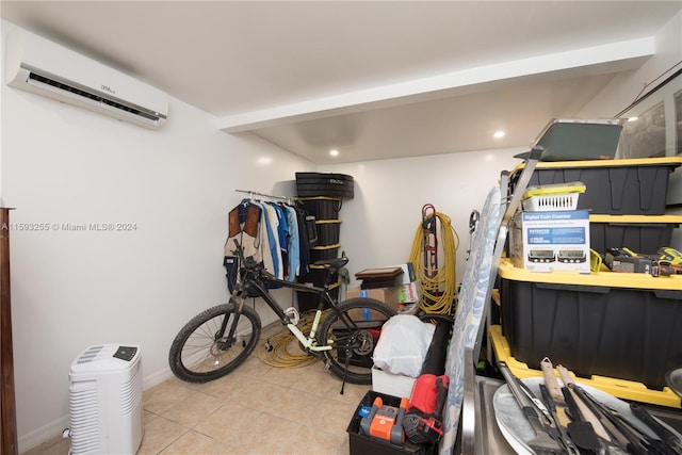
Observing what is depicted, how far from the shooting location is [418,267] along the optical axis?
127 inches

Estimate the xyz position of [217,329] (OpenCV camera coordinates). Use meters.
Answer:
(-1.03, 0.86, 2.15)

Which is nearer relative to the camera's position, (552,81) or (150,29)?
(150,29)

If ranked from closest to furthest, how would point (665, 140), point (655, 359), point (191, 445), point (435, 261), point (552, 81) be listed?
point (655, 359) → point (665, 140) → point (191, 445) → point (552, 81) → point (435, 261)

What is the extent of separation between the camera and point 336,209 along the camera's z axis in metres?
3.79

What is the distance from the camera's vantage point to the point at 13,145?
1354mm

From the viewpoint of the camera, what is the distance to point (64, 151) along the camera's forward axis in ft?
5.04

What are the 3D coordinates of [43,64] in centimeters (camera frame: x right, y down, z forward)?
(-152, -83, 131)

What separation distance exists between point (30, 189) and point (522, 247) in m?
2.42

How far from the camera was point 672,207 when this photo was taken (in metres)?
1.20

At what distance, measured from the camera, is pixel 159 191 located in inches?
79.2

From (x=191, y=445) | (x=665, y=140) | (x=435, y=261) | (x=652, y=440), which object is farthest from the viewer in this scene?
(x=435, y=261)

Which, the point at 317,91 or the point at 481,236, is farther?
the point at 317,91

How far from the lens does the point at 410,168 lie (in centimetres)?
378

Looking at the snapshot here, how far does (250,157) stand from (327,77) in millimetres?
1465

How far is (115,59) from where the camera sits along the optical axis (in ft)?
5.23

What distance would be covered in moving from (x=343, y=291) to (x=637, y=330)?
3.34 metres

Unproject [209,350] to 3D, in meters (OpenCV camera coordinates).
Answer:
(-1.14, 1.06, 2.23)

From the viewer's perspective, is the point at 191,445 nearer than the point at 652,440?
No

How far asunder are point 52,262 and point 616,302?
265cm

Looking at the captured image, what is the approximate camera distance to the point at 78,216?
1.59 metres

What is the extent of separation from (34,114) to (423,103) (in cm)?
256

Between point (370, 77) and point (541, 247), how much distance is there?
4.92 ft
